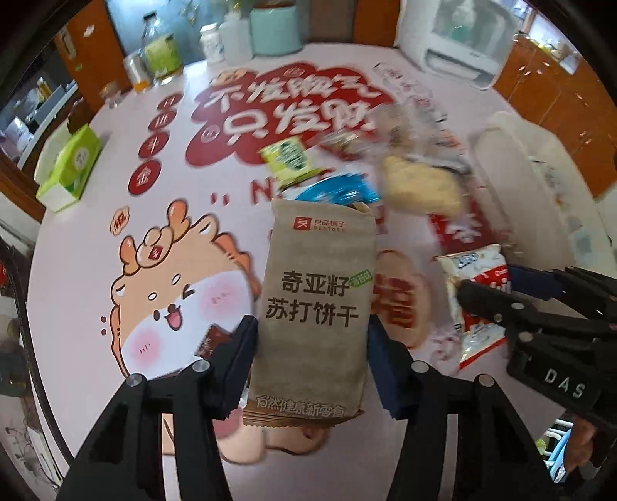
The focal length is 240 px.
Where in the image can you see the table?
[77, 269]

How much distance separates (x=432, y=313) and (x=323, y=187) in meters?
0.151

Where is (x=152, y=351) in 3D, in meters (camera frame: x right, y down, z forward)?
(-0.143, 0.084, 0.175)

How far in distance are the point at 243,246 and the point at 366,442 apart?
0.205 m

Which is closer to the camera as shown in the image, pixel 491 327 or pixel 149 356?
pixel 491 327

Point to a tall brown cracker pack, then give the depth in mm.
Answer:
(316,277), 114 mm

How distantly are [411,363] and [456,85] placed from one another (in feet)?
2.008

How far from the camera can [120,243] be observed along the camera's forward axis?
0.693ft

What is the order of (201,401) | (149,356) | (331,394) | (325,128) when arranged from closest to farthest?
1. (201,401)
2. (331,394)
3. (149,356)
4. (325,128)

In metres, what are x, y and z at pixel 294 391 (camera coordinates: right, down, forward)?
(-0.006, 0.061, 0.099)

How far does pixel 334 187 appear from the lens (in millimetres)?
206

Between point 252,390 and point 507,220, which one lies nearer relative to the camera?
point 252,390

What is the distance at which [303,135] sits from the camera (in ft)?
0.854

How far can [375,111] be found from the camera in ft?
0.812

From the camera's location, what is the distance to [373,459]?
145 mm

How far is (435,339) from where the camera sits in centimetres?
18.2

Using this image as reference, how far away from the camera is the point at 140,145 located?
10.55 inches

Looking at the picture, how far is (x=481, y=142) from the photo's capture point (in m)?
0.228

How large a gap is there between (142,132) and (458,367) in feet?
1.746
